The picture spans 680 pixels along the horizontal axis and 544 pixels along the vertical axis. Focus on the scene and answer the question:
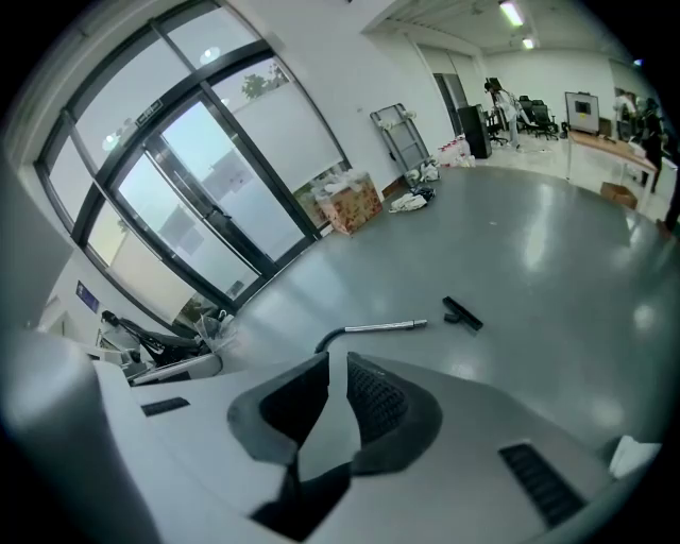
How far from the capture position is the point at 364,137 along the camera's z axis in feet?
5.405

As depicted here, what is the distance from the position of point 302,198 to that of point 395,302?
173.0 centimetres

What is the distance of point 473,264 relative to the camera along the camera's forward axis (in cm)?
84.6

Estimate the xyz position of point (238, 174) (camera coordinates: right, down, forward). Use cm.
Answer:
(-114.5, -115.1, 146.9)

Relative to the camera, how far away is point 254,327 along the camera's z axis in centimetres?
160.4

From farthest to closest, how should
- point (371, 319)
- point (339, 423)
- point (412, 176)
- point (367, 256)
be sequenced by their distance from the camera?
point (412, 176) > point (367, 256) > point (371, 319) > point (339, 423)

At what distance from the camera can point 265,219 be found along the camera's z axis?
1.828m

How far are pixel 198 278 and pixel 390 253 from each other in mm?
2306

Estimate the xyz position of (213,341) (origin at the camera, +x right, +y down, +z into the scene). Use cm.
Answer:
(-155.4, 80.9, 159.4)

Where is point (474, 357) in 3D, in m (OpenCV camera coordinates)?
(0.617, 0.373, 0.556)

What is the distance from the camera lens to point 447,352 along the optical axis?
644 millimetres

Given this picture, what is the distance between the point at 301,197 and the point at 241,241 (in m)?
0.939

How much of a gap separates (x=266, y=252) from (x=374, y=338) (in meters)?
1.748

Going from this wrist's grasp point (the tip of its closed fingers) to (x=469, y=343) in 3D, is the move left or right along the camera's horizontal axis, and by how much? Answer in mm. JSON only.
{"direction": "right", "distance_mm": 625}

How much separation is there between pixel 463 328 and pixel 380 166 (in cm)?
212.9

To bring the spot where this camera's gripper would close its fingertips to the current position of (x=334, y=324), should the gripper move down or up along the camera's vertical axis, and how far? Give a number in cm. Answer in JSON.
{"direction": "down", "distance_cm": 29.6}

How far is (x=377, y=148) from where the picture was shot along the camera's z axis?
5.732ft

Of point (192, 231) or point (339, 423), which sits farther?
point (192, 231)

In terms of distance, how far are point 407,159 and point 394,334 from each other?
7.283 feet

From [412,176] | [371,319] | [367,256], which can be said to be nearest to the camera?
[371,319]

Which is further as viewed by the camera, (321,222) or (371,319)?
(321,222)

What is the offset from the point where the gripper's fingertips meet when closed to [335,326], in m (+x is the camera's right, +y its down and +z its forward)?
(-0.022, 0.307, 0.998)

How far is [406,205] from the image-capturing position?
158.6 cm

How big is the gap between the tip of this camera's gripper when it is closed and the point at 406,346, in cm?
82.6

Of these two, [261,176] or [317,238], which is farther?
[317,238]

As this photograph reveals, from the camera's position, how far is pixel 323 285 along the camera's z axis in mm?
1495

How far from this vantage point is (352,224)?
1.843 meters
